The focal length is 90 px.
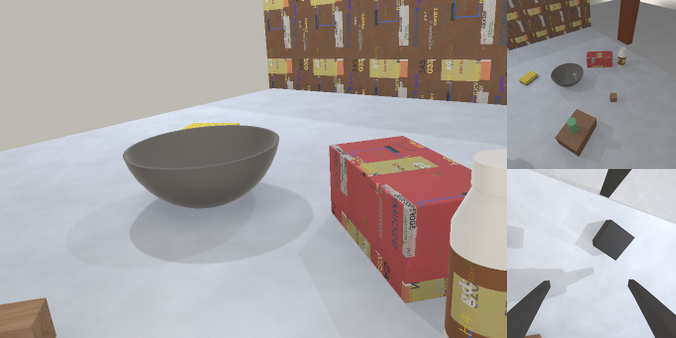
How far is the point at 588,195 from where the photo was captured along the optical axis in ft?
0.42

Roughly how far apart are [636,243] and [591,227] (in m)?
0.08

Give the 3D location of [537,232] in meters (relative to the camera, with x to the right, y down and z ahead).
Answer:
(-0.083, -0.033, 0.143)

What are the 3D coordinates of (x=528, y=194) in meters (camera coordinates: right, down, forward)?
(-0.085, -0.080, 0.126)

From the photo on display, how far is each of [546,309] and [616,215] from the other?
0.23 meters

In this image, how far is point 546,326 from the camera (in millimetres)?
213

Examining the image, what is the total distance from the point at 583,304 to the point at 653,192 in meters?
1.18

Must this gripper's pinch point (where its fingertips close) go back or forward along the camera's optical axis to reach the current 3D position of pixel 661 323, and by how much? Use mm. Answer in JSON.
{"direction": "back", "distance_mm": 48}

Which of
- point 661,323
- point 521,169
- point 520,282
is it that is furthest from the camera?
point 520,282

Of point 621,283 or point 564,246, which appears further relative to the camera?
point 621,283

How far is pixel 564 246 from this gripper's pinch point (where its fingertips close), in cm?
7.5

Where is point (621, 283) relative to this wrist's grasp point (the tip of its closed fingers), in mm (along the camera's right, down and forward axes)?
(59, 22, 68)

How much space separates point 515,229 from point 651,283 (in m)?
0.25

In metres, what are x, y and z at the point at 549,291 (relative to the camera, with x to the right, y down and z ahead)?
(-0.082, 0.075, 0.180)

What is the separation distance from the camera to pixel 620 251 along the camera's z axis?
0.382 feet

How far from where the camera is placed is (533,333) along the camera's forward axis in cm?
22.0

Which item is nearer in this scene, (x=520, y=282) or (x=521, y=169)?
(x=521, y=169)

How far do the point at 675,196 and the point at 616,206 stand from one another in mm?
1226

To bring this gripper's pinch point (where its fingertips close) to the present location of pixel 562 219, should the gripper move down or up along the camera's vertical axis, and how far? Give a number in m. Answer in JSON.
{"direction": "up", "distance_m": 0.086}

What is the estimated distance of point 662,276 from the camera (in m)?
0.17

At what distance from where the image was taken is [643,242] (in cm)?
15.0

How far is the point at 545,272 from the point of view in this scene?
16.6 cm

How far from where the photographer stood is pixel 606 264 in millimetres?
163

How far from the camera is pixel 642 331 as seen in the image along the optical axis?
0.22 m

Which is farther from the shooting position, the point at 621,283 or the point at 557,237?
the point at 621,283

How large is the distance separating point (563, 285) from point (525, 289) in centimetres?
7.4

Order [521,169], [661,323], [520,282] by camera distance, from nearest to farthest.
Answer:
[661,323]
[521,169]
[520,282]
